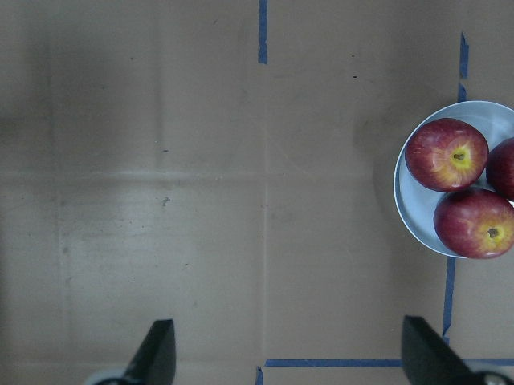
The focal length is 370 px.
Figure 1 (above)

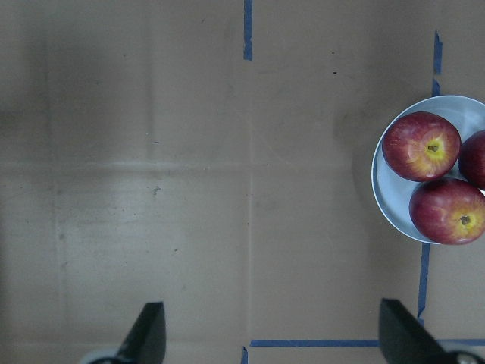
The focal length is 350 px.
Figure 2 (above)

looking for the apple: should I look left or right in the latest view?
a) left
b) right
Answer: b
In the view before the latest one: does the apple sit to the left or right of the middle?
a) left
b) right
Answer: b
